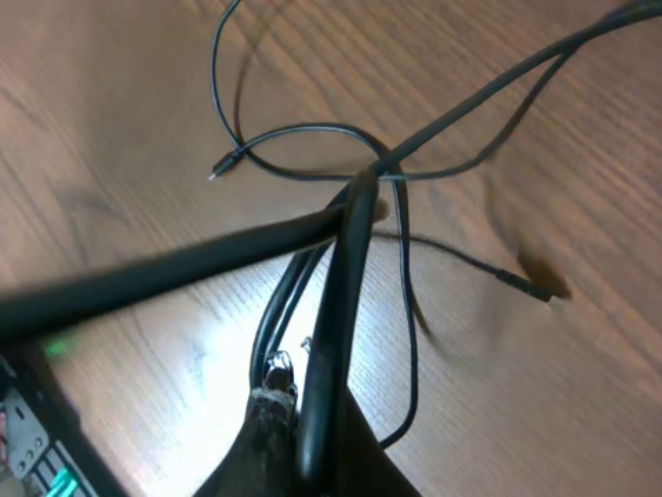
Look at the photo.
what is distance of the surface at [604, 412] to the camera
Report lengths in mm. 286 mm
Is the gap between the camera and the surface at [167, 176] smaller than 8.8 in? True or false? false
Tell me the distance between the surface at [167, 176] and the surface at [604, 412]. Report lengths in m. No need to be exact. 0.36 m
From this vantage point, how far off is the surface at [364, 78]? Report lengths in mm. 323 mm
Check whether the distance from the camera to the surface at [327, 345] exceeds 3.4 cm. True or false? true
